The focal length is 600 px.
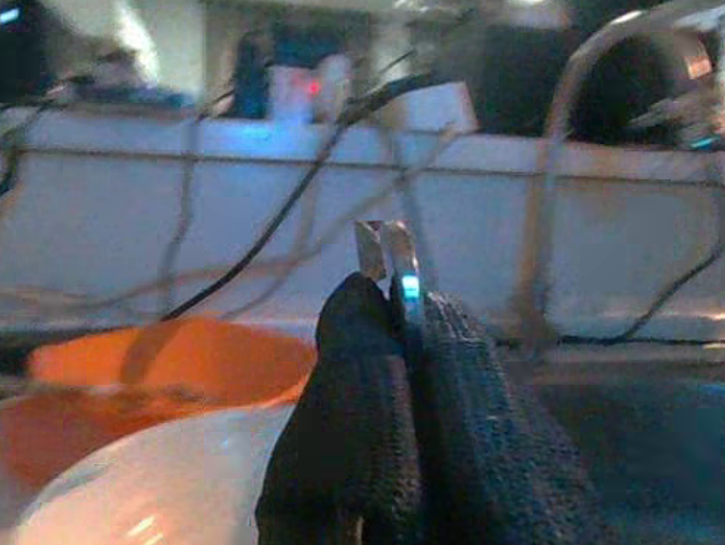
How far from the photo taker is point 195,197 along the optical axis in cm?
55.2

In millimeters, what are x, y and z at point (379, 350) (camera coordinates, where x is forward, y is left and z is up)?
(74, -2, -10)

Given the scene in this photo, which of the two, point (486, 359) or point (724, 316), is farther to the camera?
point (724, 316)

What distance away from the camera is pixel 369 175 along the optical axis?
59.7cm

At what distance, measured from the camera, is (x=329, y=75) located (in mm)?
588

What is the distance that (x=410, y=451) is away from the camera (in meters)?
0.06

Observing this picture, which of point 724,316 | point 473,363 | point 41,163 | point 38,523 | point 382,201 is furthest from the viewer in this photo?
point 724,316

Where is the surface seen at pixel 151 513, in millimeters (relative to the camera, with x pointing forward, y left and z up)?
(240, 86, -99)

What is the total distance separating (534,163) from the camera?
61.9 cm

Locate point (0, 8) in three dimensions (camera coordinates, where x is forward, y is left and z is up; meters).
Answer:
(0.549, 0.344, 0.252)

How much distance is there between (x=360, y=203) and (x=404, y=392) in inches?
21.21

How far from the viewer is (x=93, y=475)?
0.752 feet

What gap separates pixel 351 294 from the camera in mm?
95

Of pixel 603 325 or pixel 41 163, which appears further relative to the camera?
pixel 603 325

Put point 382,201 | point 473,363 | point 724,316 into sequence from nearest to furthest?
point 473,363
point 382,201
point 724,316

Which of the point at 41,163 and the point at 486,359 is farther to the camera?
the point at 41,163

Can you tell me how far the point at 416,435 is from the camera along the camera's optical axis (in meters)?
0.07

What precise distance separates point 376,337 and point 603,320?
2.237 feet

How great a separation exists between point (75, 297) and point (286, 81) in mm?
301

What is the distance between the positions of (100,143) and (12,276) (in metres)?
0.15

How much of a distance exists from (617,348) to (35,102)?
0.65 metres

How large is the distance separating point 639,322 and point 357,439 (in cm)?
72.5

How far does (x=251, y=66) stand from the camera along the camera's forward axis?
0.61m
